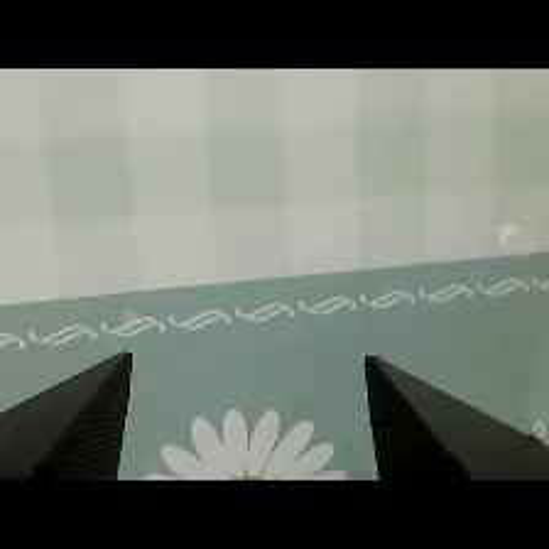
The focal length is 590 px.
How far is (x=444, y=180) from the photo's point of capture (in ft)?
1.06

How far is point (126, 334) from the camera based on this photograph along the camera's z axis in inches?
12.01

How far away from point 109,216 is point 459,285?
0.20 metres

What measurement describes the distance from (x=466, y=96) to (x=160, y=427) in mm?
244

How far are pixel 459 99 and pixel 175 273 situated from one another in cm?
18.0

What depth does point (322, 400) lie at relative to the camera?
33.1cm

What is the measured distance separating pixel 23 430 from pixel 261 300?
0.24 m

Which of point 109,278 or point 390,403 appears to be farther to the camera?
point 109,278

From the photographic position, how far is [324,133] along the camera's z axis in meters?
0.31

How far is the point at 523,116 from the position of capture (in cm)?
32.7

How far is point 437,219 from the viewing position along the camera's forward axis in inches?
12.89

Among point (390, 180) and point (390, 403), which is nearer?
point (390, 403)

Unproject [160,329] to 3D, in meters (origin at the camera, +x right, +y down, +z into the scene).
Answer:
(-0.050, 0.024, 0.308)

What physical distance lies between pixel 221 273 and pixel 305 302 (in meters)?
0.05

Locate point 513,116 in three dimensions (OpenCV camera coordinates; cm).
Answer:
(14.3, -9.3, 32.6)

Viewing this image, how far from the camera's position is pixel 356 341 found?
330 mm

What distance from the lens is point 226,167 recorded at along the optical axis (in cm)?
30.1

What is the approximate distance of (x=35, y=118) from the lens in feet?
0.92

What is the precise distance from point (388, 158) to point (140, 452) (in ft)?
0.68

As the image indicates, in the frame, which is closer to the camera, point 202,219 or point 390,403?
point 390,403

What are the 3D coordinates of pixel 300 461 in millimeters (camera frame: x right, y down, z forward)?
(25, 101, 335)
